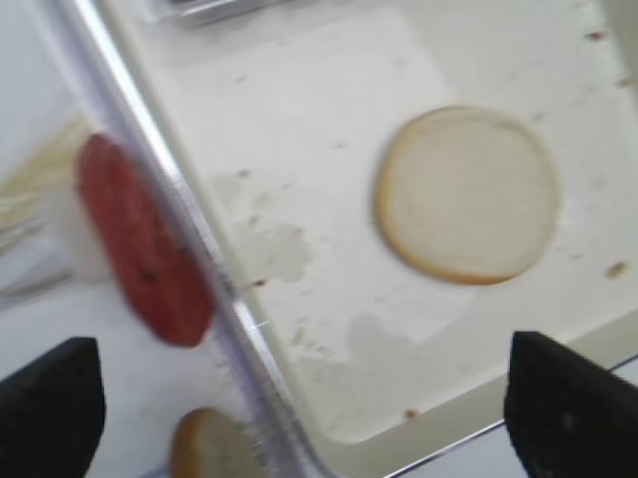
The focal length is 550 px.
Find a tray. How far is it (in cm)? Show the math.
Pixel: (280, 102)
Opposite edges: (214, 262), (635, 100)
Size in pixels = √((635 − 214)² + (262 − 100)²) = 451 px
Actual size ≈ 24.0 cm
Depth = focal length × actual size / size in pixels = 550 × 24.0 / 451 = 29.3 cm
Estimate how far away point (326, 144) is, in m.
0.273
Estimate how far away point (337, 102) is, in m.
0.272
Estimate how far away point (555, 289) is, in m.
0.300
